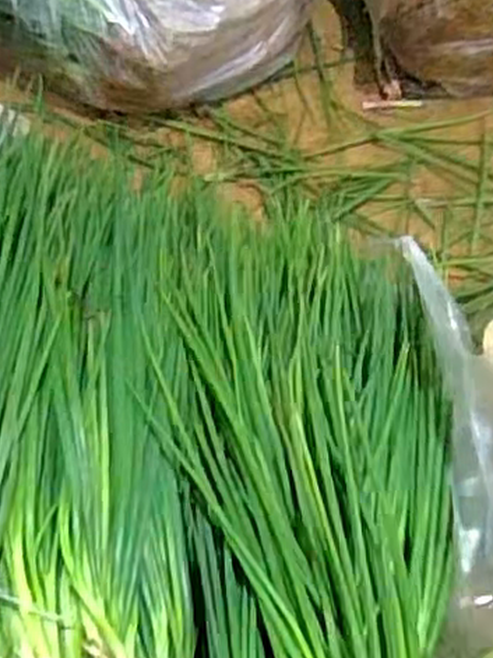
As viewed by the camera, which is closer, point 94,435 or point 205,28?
point 94,435

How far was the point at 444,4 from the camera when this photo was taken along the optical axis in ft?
3.036

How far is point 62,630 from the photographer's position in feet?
1.610

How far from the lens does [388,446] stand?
682 mm

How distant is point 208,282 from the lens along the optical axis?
65.6cm

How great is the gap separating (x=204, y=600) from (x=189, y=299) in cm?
22.3

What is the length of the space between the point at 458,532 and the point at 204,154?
52.8 centimetres

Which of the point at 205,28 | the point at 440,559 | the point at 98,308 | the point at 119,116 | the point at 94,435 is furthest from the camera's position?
the point at 119,116

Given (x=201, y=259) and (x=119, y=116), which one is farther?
(x=119, y=116)

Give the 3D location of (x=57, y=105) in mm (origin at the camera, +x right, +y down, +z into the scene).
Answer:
(-225, -266, 985)

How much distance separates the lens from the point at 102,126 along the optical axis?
992 millimetres

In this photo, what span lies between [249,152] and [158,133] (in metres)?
0.112

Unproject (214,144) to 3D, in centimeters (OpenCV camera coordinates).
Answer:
(-3.9, -22.1, 99.9)

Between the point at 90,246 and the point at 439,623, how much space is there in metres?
0.383

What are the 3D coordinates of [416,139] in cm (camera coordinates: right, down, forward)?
(20.4, -22.9, 101.8)

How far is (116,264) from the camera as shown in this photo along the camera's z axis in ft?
2.006

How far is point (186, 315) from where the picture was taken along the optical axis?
628 mm

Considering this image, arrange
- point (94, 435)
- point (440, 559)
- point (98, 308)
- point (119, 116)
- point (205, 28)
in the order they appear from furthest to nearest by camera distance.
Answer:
point (119, 116) > point (205, 28) > point (440, 559) > point (98, 308) > point (94, 435)

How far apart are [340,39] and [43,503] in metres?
0.803

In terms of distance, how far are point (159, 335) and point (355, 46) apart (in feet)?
2.114

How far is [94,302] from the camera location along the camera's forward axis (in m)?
0.581

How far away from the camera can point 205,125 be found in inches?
40.05
